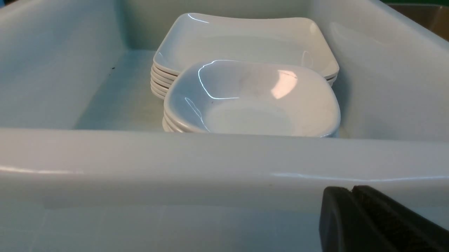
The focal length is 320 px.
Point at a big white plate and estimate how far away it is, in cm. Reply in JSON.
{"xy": [206, 37], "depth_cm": 49.1}
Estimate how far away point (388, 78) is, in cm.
31.8
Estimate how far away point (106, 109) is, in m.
0.426
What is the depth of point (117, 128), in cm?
39.0
